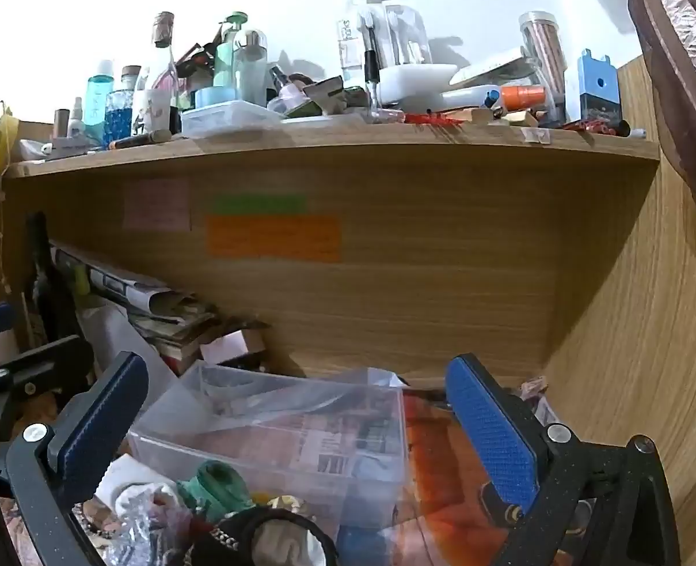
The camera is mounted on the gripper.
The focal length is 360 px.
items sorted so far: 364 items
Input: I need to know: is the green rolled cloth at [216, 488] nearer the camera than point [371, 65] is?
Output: yes
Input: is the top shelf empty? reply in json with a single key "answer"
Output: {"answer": "no"}
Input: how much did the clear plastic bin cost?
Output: i can't tell its price from a photo.
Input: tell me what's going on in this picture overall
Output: it's a cluttered wooden shelf unit, with bottles and lots of small items along the top and papers piled up on the left below. a clear plastic bin sits in the lower part with some cloth items in front of it. two black gripper fingers with blue pads reach in from the bottom.
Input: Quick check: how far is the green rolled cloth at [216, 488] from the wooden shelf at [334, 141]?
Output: around 27.5 cm
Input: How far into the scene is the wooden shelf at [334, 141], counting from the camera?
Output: around 24.3 cm
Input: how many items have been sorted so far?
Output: 364 items
